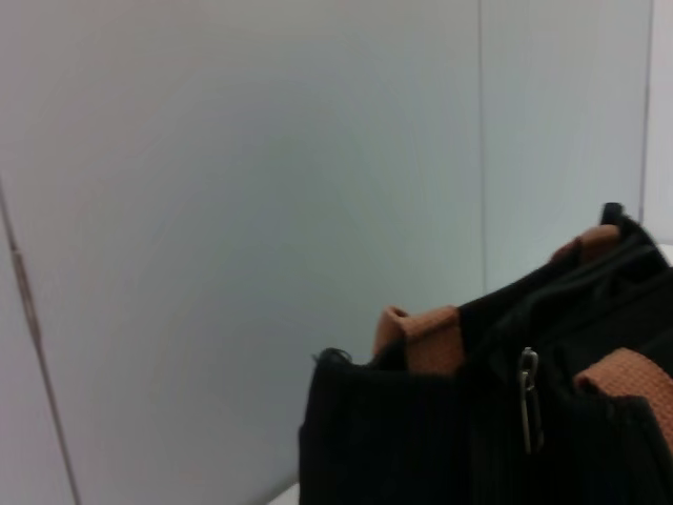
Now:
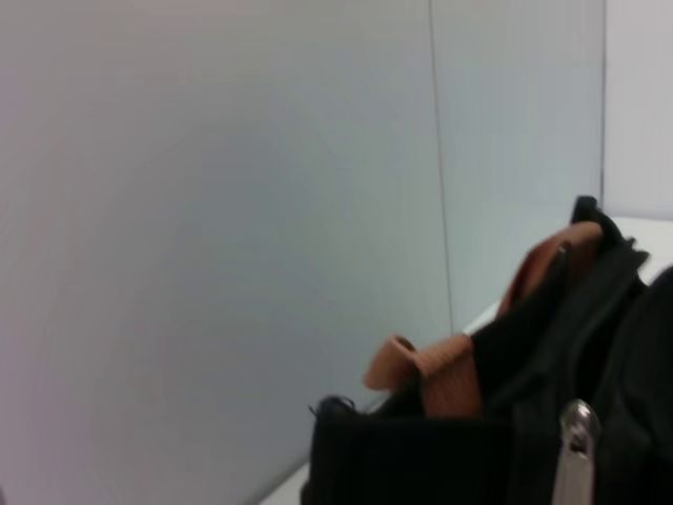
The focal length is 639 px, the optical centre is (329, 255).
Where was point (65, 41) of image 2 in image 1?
[138, 30]
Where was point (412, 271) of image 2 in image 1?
[436, 277]
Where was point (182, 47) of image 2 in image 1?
[239, 44]
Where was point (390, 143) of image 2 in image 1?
[422, 151]
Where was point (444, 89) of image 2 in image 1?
[476, 105]
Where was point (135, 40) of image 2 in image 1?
[198, 34]
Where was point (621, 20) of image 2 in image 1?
[653, 54]
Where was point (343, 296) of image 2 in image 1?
[368, 292]
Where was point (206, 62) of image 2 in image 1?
[259, 60]
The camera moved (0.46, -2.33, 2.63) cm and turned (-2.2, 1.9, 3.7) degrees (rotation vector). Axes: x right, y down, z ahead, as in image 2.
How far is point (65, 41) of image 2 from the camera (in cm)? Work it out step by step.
In image 1: (138, 30)
Lens distortion: small
Without the rotation = (138, 30) rotated by (2.2, -1.9, -3.7) degrees = (96, 13)
Disparity in x = 96 - 65 = 31 px
Pixels from centre = 96 - 329 = -233 px
Depth = (focal length * move right - pixels from centre * move ahead) / disparity = (639 * 0.46 - (-233) * 2.63) / 31 = (293.94 - (-612.79)) / 31 = 906.73 / 31 = 29.2 cm
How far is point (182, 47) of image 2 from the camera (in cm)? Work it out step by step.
In image 1: (239, 44)
Lens distortion: small
Without the rotation = (239, 44) rotated by (2.2, -1.9, -3.7) degrees = (201, 22)
Disparity in y = 22 - 47 = -25 px
Pixels from centre = 22 - 255 = -233 px
Depth = (focal length * move down - pixels from centre * move ahead) / disparity = (639 * (-2.33) - (-233) * 2.63) / (-25) = (-1488.87 - (-612.79)) / (-25) = -876.08 / (-25) = 35.0 cm
